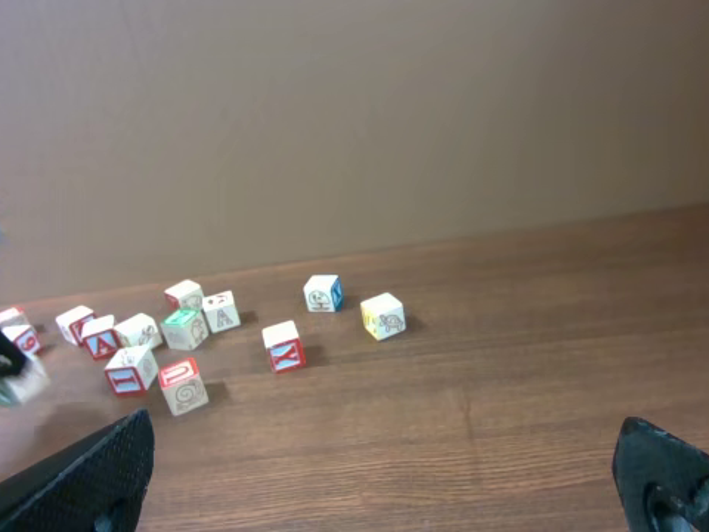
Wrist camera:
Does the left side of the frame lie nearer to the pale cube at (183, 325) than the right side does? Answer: Yes
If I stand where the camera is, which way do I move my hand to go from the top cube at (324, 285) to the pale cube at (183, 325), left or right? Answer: Left
